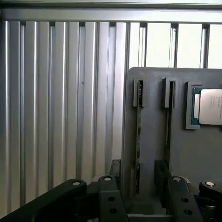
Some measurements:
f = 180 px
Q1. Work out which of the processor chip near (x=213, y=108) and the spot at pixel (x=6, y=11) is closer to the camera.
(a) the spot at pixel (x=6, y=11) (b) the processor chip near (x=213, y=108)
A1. b

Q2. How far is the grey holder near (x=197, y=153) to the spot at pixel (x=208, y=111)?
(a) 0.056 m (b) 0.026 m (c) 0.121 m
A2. a

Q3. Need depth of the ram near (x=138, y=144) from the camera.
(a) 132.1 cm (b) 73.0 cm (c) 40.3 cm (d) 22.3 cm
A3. d

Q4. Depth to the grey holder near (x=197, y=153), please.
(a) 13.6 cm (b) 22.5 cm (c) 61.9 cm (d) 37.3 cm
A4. b

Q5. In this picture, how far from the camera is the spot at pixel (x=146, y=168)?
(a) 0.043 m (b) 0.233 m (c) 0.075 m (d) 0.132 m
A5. b

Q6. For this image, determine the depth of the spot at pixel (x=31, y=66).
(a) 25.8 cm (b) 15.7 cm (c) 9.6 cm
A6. a

